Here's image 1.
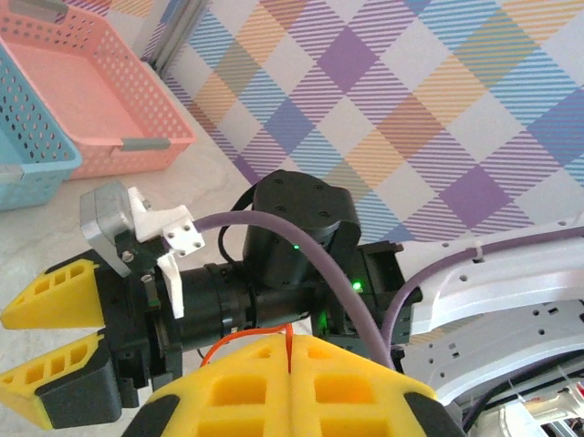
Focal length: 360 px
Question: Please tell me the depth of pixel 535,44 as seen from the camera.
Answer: 0.553 metres

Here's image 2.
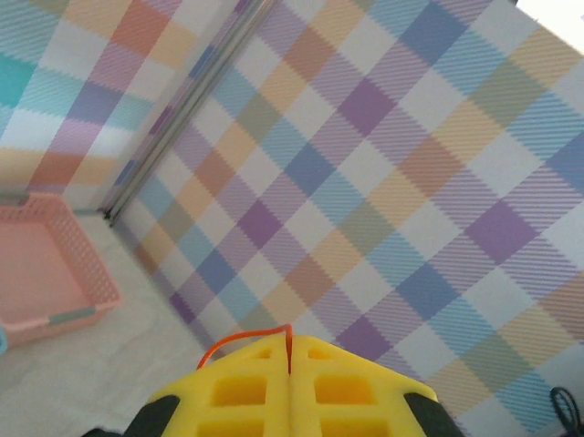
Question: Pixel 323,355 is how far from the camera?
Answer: 0.079 metres

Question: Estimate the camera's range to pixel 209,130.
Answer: 0.881 metres

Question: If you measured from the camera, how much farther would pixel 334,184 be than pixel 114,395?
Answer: 0.139 metres

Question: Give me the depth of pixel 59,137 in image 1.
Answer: 0.391 metres

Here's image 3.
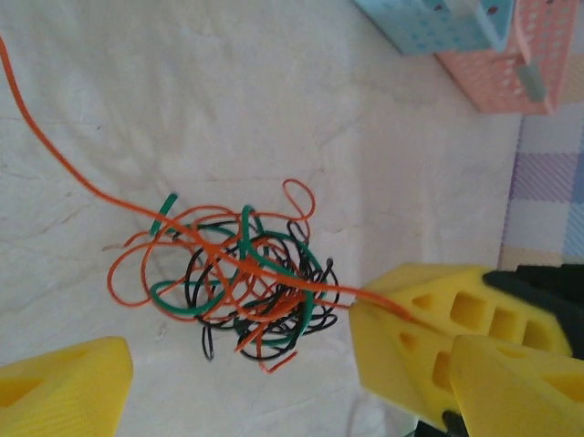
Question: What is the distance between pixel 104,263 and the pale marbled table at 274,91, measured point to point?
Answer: 0.145 metres

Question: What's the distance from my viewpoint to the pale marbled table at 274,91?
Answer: 0.233 metres

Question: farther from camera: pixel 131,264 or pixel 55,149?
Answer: pixel 131,264

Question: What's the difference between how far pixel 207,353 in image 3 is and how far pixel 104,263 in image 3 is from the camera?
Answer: 0.047 metres

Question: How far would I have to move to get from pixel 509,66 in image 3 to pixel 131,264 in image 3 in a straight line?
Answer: 0.375 metres

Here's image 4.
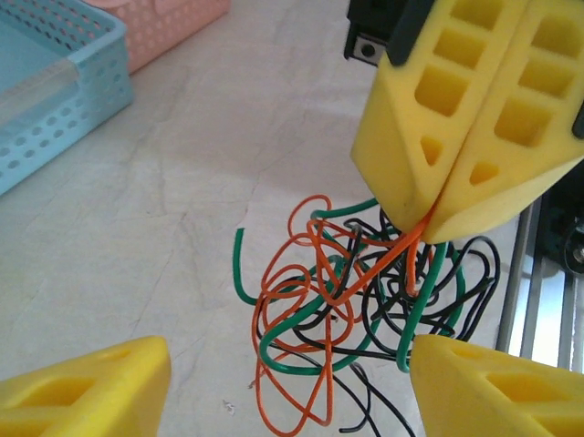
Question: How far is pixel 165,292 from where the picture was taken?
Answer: 0.276 metres

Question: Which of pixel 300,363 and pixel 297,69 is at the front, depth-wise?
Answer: pixel 300,363

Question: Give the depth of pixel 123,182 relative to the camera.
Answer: 0.323 metres

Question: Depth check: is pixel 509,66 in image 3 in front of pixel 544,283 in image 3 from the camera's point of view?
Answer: no

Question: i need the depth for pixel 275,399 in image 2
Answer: 0.062 metres

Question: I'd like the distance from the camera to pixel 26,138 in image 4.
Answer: 0.285 metres

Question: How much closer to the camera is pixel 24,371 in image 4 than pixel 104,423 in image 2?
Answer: 0.347 metres

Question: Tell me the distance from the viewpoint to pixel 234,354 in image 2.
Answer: 0.079 metres

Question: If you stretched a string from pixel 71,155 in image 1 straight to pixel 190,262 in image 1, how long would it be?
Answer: 0.205 metres

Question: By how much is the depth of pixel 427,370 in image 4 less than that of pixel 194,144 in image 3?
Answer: 0.115 metres

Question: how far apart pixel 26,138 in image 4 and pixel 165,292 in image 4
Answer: 0.169 metres

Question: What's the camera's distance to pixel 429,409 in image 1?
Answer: 0.058 metres

